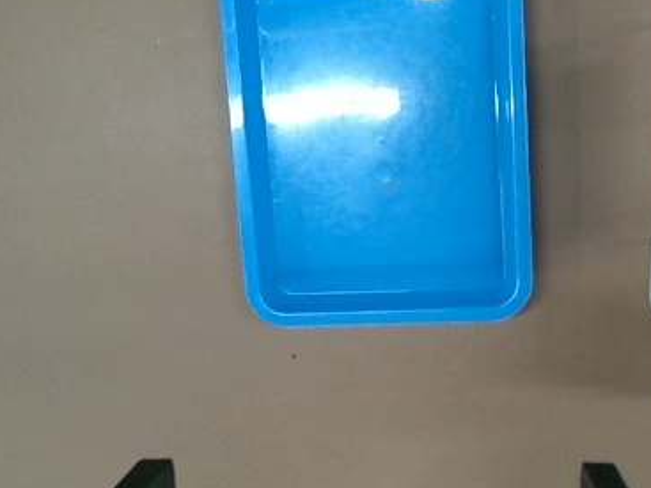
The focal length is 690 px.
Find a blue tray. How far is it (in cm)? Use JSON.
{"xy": [376, 57], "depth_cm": 62.6}
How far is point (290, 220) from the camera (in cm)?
65.6
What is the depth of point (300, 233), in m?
0.66
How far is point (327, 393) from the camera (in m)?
0.68
